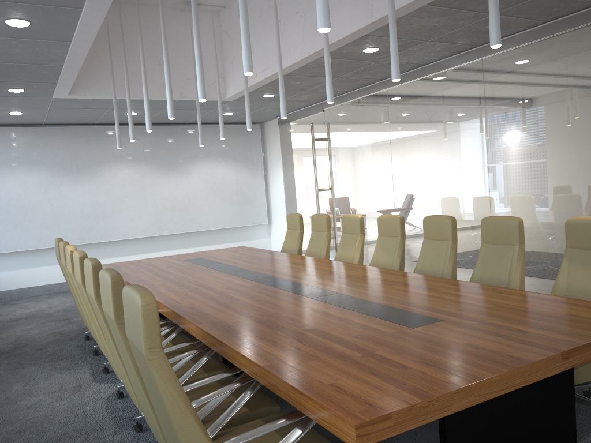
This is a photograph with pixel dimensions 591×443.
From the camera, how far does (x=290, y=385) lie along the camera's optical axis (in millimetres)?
2400

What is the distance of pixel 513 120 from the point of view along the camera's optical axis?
6521mm

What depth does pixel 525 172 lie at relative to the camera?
644 centimetres

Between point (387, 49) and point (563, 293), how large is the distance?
3867 millimetres

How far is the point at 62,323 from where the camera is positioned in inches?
311

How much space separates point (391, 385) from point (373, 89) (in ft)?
23.9

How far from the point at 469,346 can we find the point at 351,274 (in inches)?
97.9

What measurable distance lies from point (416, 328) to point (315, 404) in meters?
1.16

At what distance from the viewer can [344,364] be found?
2.61 m

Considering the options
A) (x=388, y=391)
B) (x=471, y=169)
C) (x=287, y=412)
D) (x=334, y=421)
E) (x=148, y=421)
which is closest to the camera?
(x=334, y=421)

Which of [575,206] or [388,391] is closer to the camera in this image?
[388,391]

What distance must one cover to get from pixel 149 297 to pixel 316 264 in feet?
12.8

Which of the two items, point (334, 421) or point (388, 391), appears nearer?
point (334, 421)

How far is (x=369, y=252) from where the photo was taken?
9462mm

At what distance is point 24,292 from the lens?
34.4 feet

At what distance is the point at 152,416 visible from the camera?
2936mm

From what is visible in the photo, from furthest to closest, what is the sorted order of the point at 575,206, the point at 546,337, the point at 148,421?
the point at 575,206 → the point at 148,421 → the point at 546,337

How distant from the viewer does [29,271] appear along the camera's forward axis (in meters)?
10.5

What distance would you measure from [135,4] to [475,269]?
22.4 ft

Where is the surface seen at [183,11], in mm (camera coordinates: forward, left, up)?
(8721, 1913, 3575)

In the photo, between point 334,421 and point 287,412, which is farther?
point 287,412

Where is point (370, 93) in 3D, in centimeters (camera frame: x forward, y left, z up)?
(894, -132, 223)

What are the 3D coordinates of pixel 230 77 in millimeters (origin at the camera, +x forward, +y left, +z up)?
(8851, 1123, 2500)
